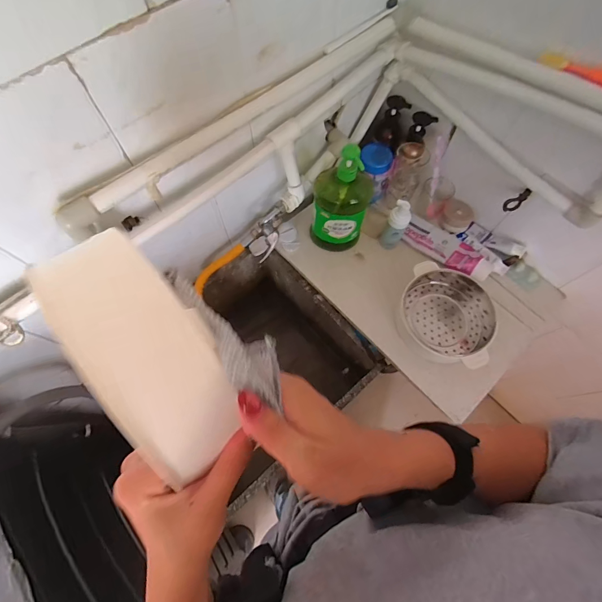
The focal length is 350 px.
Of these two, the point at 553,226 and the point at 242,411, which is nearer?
the point at 242,411

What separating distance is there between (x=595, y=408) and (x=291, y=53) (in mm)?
1023

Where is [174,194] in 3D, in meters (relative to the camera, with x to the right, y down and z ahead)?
(-0.209, -0.176, 0.573)

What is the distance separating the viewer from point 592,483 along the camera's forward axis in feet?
0.82

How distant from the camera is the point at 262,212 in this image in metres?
0.78

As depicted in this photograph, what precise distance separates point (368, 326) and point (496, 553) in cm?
53.9

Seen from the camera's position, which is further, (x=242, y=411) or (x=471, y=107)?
(x=471, y=107)

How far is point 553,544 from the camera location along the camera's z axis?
0.669ft

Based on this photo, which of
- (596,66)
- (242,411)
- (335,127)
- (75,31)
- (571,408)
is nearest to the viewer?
(242,411)

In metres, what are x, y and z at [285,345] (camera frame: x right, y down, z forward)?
(-0.051, 0.149, 1.145)

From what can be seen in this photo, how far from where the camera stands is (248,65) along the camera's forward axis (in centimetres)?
47.5

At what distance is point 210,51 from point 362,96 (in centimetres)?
39.7

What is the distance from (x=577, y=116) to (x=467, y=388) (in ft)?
1.63

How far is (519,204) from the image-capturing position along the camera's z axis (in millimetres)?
698

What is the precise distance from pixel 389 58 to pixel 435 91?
0.379 feet

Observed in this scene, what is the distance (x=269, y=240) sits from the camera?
0.76m

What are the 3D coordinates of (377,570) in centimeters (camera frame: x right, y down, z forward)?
(5.7, 20.1, 25.8)

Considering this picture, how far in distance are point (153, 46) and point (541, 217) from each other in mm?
719

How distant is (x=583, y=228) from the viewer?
62.5cm

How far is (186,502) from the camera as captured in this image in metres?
0.21

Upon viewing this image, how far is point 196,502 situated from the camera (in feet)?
0.68

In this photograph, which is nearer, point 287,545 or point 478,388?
point 287,545

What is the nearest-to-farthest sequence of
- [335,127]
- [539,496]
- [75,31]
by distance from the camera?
[539,496] → [75,31] → [335,127]
